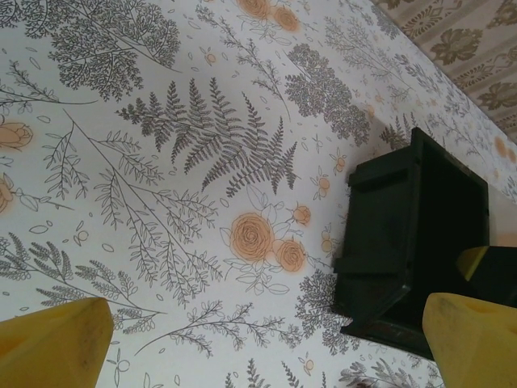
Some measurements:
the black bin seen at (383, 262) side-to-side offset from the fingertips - 9.3 cm to the right
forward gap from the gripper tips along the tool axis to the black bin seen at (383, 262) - 12.9 cm
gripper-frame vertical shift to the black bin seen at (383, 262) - 8.3 cm down
